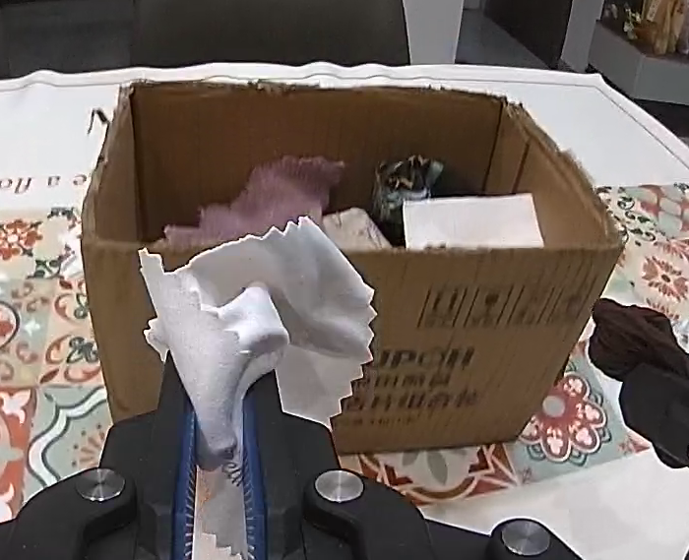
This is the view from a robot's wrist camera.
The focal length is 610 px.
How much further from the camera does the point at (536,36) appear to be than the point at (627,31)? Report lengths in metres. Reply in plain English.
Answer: Around 0.805 m, I think.
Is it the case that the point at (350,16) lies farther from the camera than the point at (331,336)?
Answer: yes
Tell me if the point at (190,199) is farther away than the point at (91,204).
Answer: yes
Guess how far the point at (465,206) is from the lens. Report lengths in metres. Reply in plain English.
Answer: Estimated at 0.334 m.
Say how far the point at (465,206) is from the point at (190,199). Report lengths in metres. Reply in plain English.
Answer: About 0.167 m.
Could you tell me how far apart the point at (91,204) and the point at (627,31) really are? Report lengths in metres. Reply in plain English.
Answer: It comes to 2.673 m.
